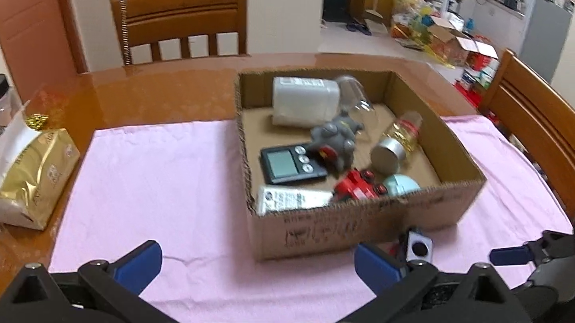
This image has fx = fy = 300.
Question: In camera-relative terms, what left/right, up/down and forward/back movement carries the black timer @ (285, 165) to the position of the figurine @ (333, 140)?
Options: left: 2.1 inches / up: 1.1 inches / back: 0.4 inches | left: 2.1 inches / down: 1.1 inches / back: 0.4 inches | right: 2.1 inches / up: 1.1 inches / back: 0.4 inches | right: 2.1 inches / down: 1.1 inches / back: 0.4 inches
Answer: right: 2.1 inches / up: 1.1 inches / back: 0.4 inches

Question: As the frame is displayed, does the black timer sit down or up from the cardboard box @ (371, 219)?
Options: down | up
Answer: up

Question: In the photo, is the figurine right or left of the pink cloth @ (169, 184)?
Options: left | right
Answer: right

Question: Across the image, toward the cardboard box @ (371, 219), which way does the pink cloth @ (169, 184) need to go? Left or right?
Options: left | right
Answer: right

